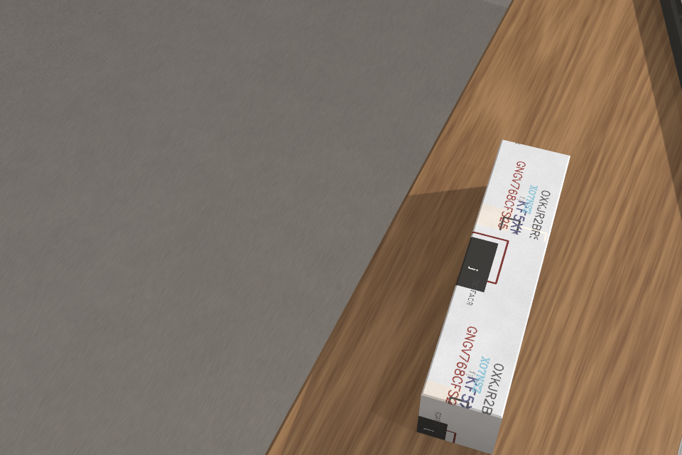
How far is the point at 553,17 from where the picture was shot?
28.25 inches

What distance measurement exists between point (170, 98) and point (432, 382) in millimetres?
1528

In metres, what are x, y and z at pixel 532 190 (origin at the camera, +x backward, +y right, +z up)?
(-0.571, 0.107, 0.020)

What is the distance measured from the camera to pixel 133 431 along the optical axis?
60.68 inches

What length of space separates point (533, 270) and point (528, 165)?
0.072m

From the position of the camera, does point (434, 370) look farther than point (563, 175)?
No

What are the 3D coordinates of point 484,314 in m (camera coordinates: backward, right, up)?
(-0.523, 0.074, -0.045)

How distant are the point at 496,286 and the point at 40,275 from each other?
1.315 meters

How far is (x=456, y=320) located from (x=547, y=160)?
12.1 cm

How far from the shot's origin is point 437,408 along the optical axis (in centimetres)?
50.3

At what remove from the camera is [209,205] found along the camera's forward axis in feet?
5.888

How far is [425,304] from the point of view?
0.578 m

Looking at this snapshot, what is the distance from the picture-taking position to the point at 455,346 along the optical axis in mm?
512

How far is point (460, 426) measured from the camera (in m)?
0.510

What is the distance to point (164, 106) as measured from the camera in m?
1.936

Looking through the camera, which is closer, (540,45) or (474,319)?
(474,319)

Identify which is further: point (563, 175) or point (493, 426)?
point (563, 175)

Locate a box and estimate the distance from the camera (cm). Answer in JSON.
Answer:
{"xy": [492, 298], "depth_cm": 52.9}
